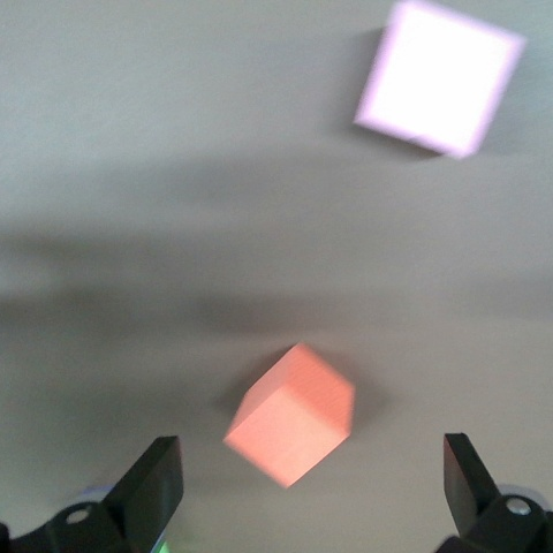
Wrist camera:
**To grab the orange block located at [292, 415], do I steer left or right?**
My answer: left.

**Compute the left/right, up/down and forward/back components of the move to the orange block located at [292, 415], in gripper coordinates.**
It's 0.023 m to the left, 0.049 m down and 0.133 m forward.

